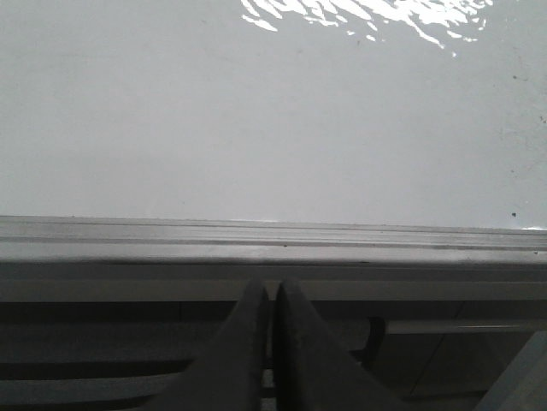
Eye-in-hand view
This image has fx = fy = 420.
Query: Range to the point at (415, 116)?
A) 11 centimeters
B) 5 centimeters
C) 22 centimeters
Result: C) 22 centimeters
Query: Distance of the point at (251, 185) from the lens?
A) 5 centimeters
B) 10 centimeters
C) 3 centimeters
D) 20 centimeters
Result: D) 20 centimeters
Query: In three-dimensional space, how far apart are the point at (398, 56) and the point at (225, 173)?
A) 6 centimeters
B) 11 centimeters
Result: B) 11 centimeters
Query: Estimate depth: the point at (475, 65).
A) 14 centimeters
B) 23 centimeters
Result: B) 23 centimeters
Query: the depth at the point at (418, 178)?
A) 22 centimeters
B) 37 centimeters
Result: A) 22 centimeters
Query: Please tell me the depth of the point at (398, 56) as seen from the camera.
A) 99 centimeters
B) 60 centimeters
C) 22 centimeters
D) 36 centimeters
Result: C) 22 centimeters
